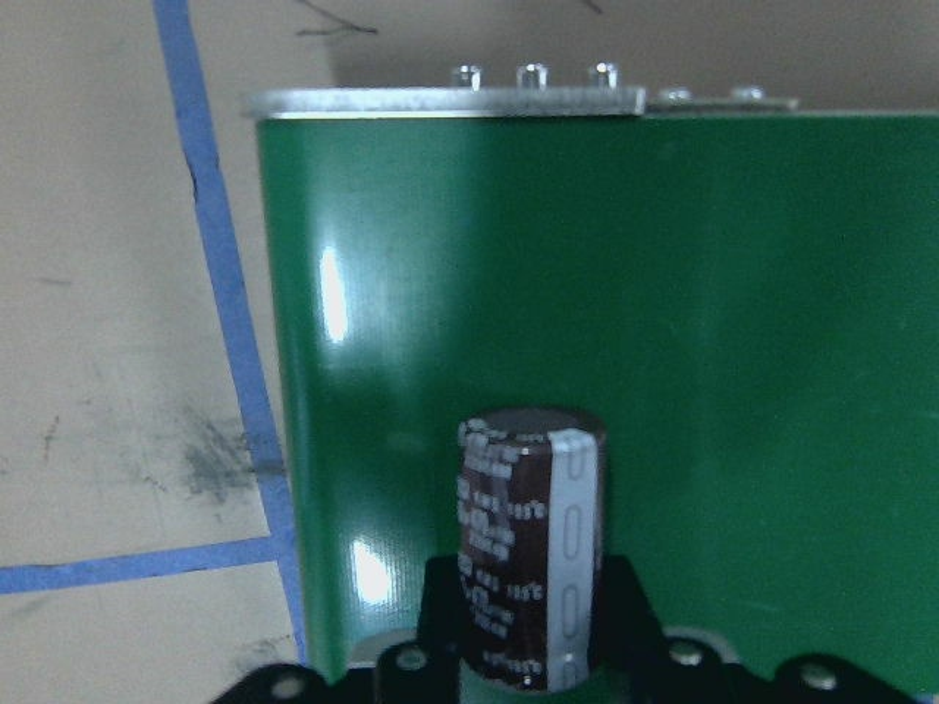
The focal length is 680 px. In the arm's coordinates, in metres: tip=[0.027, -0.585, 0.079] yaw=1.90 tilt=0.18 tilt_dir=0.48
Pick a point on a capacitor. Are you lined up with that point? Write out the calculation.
Capacitor: at (528, 550)
Where the gripper would land: (525, 597)
Offset right in the image ≈ -0.001 m
Offset up in the image ≈ 0.027 m
Image right, in the arm's axes = (cos(yaw), sin(yaw)) = (cos(1.90), sin(1.90)) = (-0.323, 0.946)
Image up, in the arm's axes = (-sin(yaw), cos(yaw)) = (-0.946, -0.323)
Move = offset right × image right + offset up × image up = -0.001 × (-0.323, 0.946) + 0.027 × (-0.946, -0.323) = (-0.025, -0.010) m
New position = tip + move = (0.027, -0.585) + (-0.025, -0.010) = (0.002, -0.595) m
Distance to move = √((-0.025)² + (-0.010)²) = 0.027 m
Lined up (within 0.02 m)? 0.027 ≥ 0.02, so no
